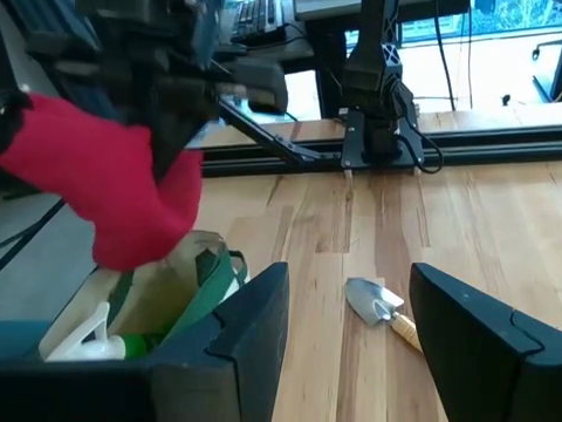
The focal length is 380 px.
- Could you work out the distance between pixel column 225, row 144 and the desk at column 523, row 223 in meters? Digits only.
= 0.529
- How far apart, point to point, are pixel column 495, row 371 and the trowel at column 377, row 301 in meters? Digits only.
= 0.352
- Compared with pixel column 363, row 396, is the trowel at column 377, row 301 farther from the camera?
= yes
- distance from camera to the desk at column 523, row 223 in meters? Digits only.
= 0.447
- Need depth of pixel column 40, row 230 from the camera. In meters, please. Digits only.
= 2.274
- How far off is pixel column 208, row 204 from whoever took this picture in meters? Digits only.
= 0.617
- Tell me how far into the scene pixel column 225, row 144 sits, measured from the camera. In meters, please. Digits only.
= 0.748
